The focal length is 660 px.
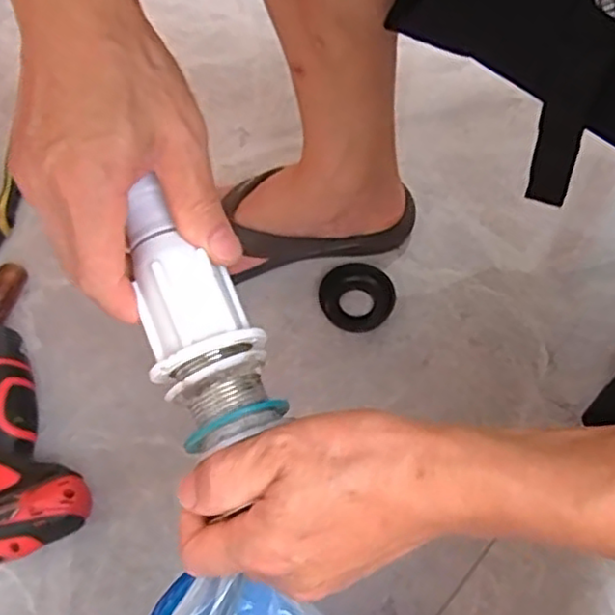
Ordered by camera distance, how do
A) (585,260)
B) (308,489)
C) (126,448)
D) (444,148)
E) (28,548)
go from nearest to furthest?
(308,489) → (28,548) → (126,448) → (585,260) → (444,148)

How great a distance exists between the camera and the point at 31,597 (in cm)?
49.2

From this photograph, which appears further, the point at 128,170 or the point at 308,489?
the point at 128,170

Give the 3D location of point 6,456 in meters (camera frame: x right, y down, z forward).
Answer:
(-0.231, 0.115, 0.508)

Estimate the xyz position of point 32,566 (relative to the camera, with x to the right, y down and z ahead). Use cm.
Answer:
(-21.4, 20.2, 50.5)

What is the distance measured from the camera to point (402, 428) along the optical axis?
0.260m

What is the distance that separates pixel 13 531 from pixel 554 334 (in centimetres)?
48.5

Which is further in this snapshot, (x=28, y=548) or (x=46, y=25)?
(x=28, y=548)

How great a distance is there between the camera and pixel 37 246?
0.661 meters

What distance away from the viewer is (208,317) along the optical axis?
304 millimetres

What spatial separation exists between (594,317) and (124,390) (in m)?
0.440

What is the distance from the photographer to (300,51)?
493 mm

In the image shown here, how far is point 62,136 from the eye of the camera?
0.280 m

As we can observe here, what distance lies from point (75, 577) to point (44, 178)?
1.144ft

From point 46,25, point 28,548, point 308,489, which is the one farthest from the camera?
point 28,548

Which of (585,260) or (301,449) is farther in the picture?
(585,260)

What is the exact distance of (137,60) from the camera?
0.939 ft

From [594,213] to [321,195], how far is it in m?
0.291

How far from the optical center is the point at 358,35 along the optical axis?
0.457m

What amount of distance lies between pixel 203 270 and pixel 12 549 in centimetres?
30.6

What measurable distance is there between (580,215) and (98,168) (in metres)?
0.532

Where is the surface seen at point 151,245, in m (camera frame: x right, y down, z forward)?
(-0.073, -0.028, 0.315)

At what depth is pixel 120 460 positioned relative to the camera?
54.9cm
